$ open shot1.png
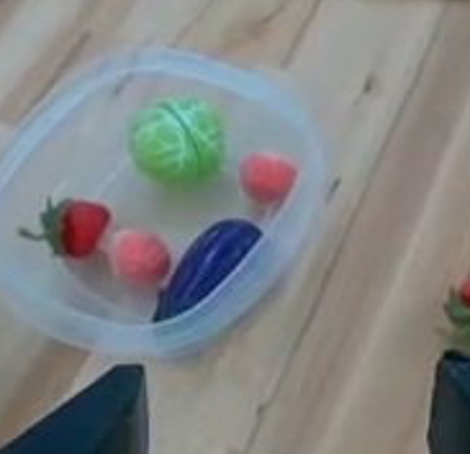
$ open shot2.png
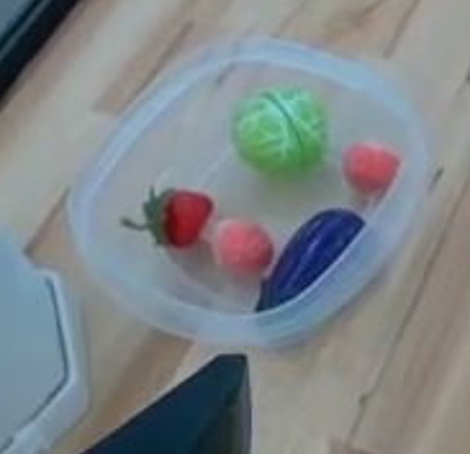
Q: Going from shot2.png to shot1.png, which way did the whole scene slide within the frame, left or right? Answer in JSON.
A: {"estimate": "left"}
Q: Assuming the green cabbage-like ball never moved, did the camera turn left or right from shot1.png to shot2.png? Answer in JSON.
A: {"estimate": "left"}
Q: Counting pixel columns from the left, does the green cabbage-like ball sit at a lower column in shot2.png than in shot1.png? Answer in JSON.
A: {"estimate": "no"}
